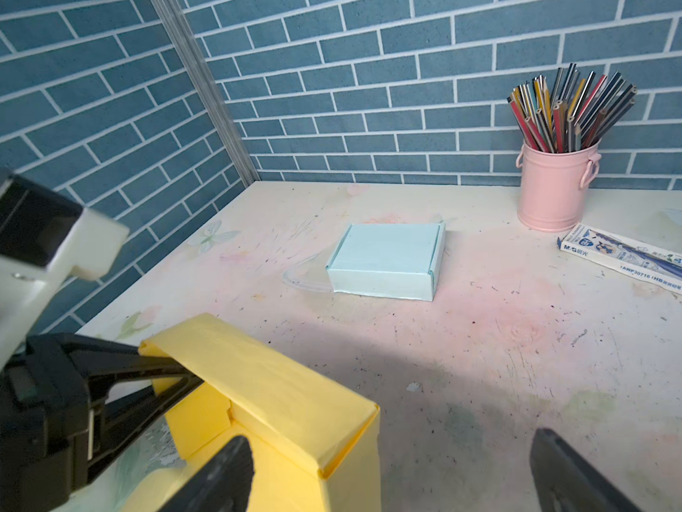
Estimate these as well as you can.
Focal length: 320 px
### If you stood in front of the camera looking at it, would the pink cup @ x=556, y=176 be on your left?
yes

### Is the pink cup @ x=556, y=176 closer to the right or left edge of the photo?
right

